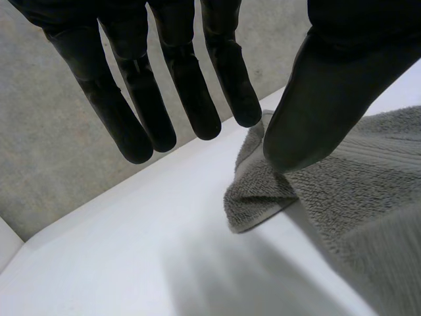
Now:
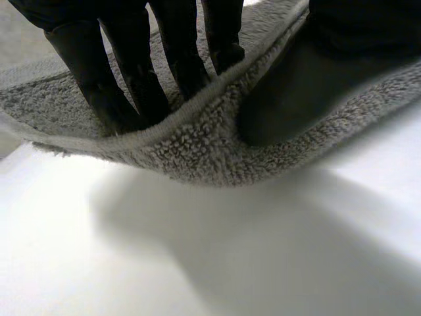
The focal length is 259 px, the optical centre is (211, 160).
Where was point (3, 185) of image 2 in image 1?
[61, 242]
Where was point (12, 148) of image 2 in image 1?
[75, 207]
